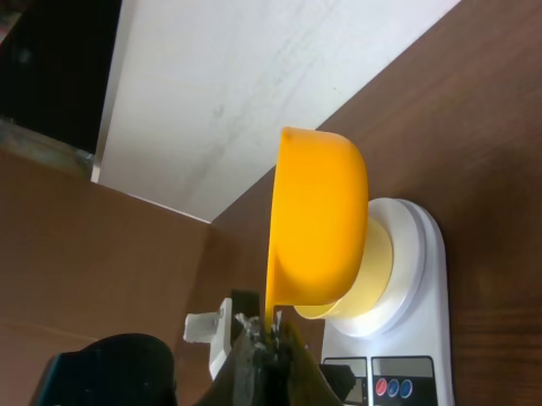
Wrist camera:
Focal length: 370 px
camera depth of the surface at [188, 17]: 550 millimeters.
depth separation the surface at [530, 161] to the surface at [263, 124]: 437 millimeters.
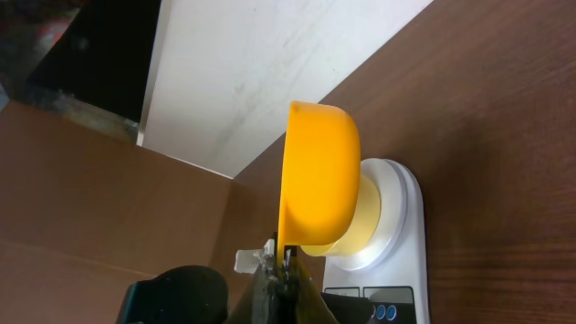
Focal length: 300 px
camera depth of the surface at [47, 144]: 959 millimeters.
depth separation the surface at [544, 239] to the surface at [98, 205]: 727 millimeters.
